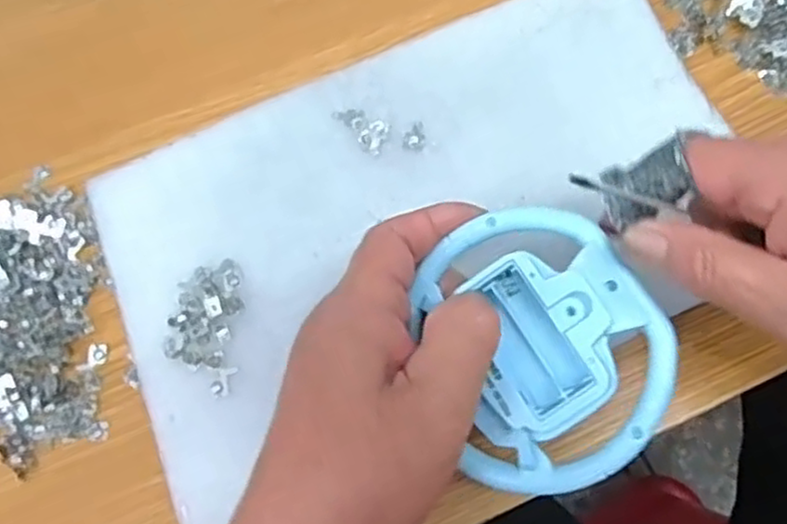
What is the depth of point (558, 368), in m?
0.248
